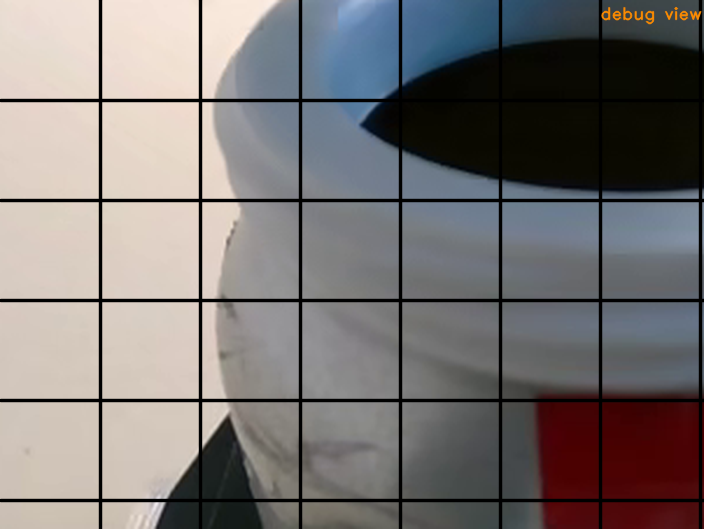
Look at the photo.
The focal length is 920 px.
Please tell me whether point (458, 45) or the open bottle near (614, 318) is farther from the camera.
The more distant is point (458, 45).
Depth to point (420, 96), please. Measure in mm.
It's roughly 85 millimetres from the lens.
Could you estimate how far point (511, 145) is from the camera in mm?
Close to 90 millimetres.
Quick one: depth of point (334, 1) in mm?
77 millimetres from the camera.
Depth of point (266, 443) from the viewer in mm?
71 millimetres from the camera.
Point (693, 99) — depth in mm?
Around 83 millimetres.
